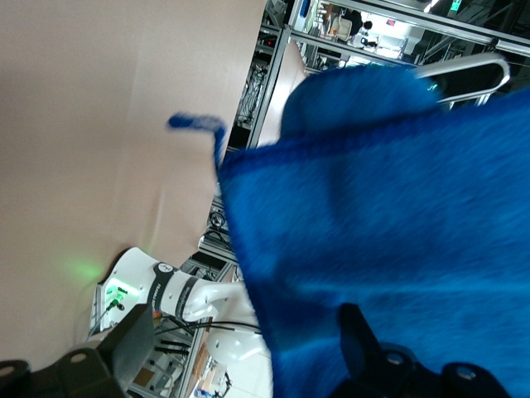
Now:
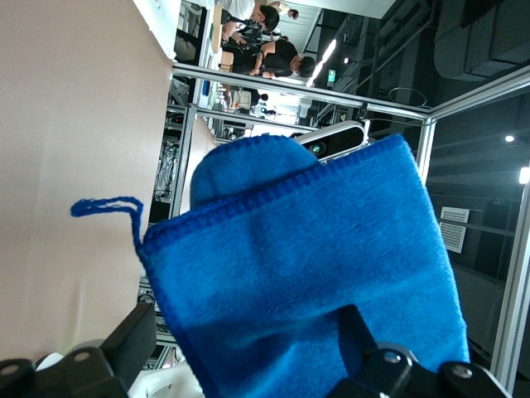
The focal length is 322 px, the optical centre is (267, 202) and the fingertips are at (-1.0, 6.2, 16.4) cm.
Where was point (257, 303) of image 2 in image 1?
[325, 254]
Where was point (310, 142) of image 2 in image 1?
[431, 76]
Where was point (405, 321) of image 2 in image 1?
[511, 328]
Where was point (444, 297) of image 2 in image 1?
out of view
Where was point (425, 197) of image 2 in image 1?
out of view
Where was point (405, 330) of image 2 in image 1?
[507, 338]
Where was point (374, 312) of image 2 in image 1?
[467, 304]
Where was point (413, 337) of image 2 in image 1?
[517, 349]
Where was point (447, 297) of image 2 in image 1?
out of view
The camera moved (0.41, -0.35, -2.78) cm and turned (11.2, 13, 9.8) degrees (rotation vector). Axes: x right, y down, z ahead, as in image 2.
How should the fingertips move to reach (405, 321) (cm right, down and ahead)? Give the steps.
Match in image 1: (511, 328)
Lens distortion: small
Without the rotation = (511, 328) rotated by (-11.2, -13, -9.8) degrees = (446, 346)
Shift in x = 446 - 405 = 41 px
Pixels from centre = 446 - 267 = 179 px
Depth = (focal length * move right - pixels from centre * move ahead) / shift = (322 * 0.41 - 179 * (-2.78)) / 41 = (132.02 - (-497.62)) / 41 = 629.64 / 41 = 15.4 cm
Right of the camera = (x - centre x) * depth / focal length = (405 - 267) * 15.4 / 322 = 6.6 cm
Down from the camera = (y - centre y) * depth / focal length = (321 - 202) * 15.4 / 322 = 5.7 cm
From the fingertips = (right, down, depth) - fingertips = (6.6, 5.7, 15.4) - (-1.0, 6.2, 16.4) = (7.6, -0.5, -1.0) cm
If I closed now, would that point be between the fingertips? no
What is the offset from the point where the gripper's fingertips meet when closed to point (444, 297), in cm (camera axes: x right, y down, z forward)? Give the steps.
Match in image 1: out of view, so can't triangulate
Depth by eye: about 14.6 cm
Right of the camera = (x - centre x) * depth / focal length = (444 - 267) * 14.6 / 322 = 8.0 cm
Down from the camera = (y - centre y) * depth / focal length = (297 - 202) * 14.6 / 322 = 4.3 cm
From the fingertips = (right, down, depth) - fingertips = (8.0, 4.3, 14.6) - (-1.0, 6.2, 16.4) = (9.0, -1.9, -1.8) cm
If I closed now, would that point be between the fingertips? no
